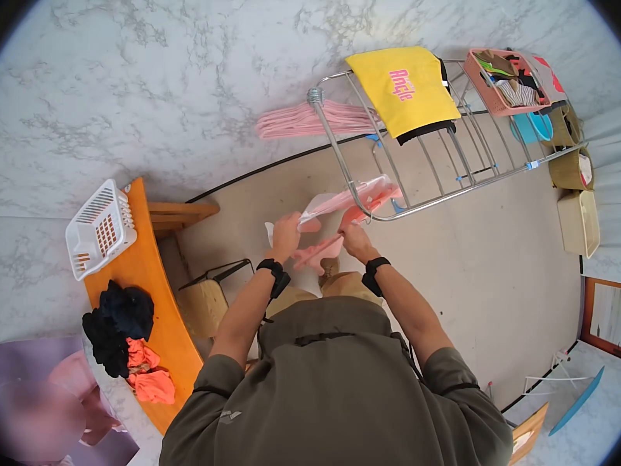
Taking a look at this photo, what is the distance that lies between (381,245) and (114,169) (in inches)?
55.08

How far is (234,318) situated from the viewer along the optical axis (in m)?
0.383

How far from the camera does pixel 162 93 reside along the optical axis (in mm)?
480

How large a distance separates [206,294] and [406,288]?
2.907 ft

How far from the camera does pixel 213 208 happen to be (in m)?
1.374

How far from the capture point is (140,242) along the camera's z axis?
0.701 metres

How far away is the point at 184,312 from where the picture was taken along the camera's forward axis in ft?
3.287

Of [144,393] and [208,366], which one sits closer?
[208,366]

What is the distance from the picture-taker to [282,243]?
566 millimetres

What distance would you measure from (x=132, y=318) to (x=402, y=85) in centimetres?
116.9

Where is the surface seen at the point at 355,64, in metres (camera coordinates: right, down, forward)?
(0.128, -0.485, 0.551)

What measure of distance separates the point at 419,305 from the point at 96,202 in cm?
106.4

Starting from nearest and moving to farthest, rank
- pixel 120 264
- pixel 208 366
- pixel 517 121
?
1. pixel 208 366
2. pixel 517 121
3. pixel 120 264

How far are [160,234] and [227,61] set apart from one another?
3.810 feet

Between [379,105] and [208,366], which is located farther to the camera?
[379,105]

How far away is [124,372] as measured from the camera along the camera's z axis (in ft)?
2.001

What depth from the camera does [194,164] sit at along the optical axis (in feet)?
3.201

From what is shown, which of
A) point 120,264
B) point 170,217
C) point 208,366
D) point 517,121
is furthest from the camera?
point 170,217

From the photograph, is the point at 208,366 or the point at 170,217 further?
the point at 170,217

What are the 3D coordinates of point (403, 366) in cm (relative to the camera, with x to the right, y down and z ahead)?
(11.3, 16.2, 24.2)

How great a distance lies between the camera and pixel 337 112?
0.685 meters

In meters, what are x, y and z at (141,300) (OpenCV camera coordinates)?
(-0.644, 0.249, 0.713)

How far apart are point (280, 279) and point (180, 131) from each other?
24.48 inches
